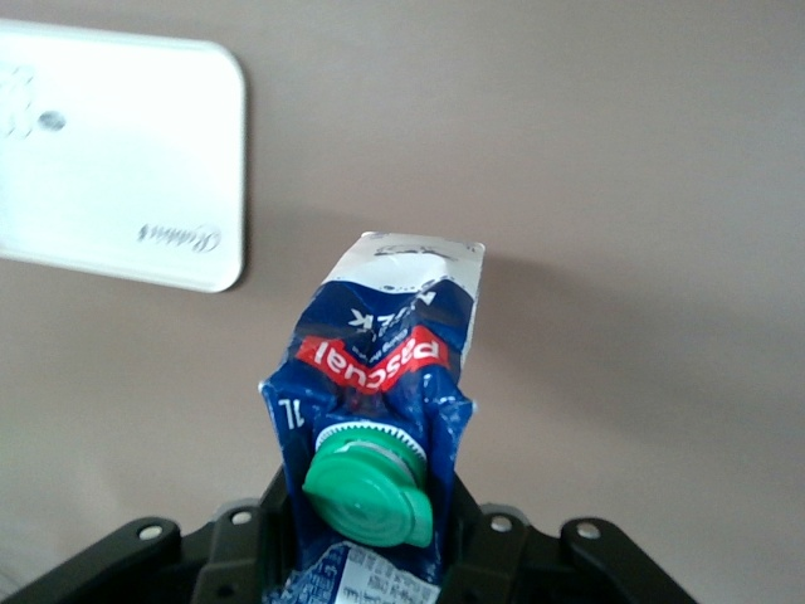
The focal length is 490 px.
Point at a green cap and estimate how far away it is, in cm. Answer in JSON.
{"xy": [365, 481], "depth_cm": 11.6}
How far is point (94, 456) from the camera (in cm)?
59.0
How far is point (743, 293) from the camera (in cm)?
39.6
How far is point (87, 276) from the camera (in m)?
0.509
